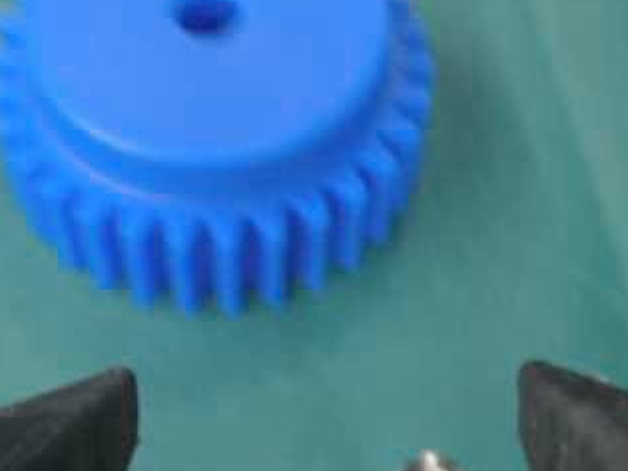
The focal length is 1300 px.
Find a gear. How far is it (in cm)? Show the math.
Position in the image: (210, 70)
Endpoints: (7, 168), (418, 26)
Span in pixels = sqrt((418 - 7)**2 + (168 - 26)**2) = 435 px
True span ~ 9.2 cm
Distance = focal length * true span / span in pixels = 1300 * 9.2 / 435 = 27.5 cm
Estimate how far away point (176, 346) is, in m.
0.279
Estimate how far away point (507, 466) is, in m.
0.266
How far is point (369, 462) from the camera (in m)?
0.267
